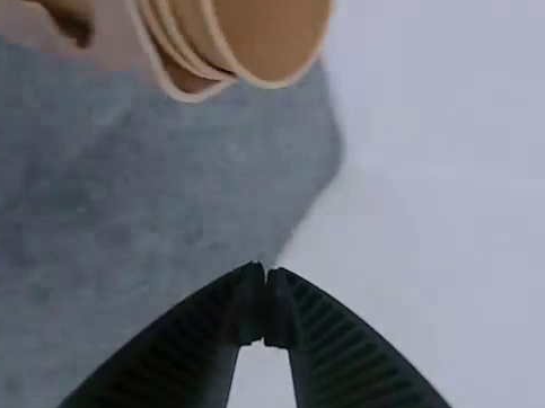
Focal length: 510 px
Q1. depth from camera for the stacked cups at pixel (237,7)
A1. I'd estimate 7.4 inches.

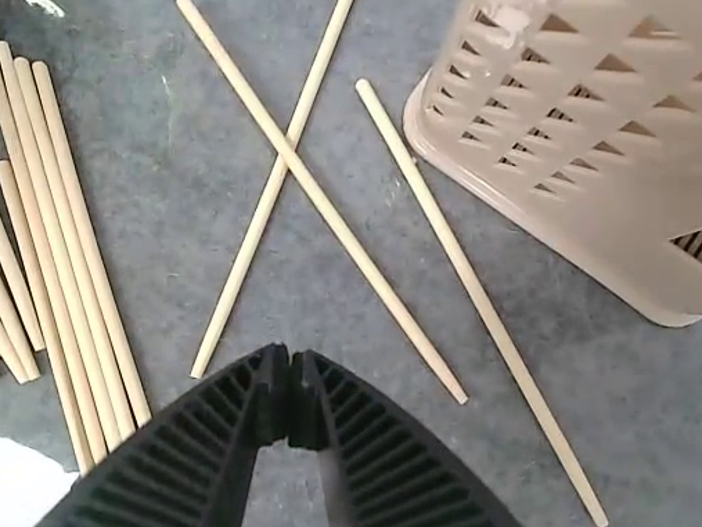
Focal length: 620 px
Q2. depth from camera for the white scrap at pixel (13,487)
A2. I'd estimate 9.1 inches.

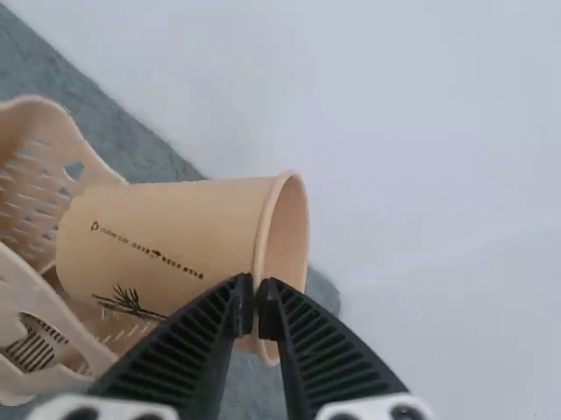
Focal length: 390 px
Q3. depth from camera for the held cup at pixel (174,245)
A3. I'd estimate 5.8 inches.

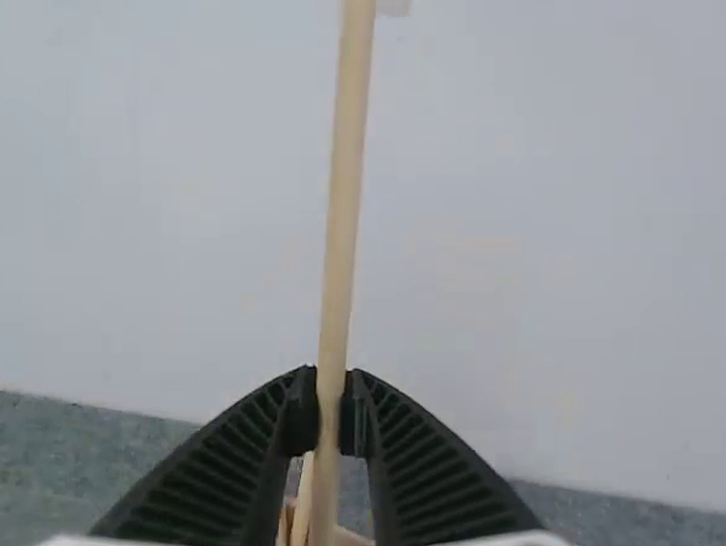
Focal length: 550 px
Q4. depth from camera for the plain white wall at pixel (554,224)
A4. I'd estimate 15.3 inches.

